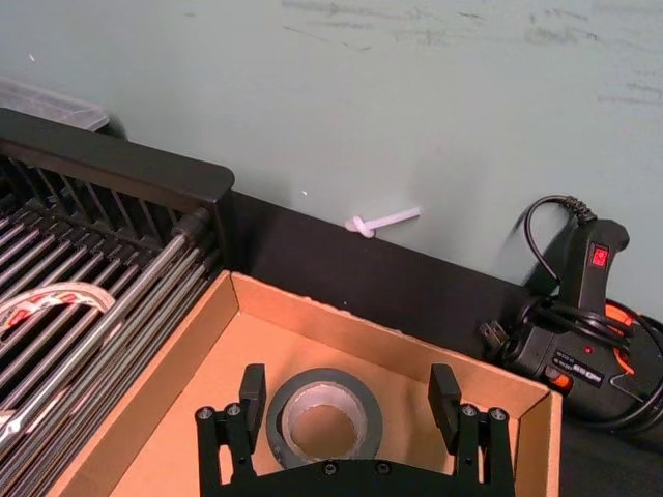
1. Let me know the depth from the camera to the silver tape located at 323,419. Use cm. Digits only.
23.4
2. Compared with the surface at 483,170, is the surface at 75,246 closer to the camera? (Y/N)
N
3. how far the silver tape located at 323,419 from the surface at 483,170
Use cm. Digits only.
18.4
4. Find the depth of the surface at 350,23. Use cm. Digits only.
23.6
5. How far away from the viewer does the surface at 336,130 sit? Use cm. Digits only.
29.3
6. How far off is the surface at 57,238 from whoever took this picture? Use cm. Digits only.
31.3
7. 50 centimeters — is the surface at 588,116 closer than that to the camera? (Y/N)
Y
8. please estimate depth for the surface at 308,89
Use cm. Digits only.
27.9
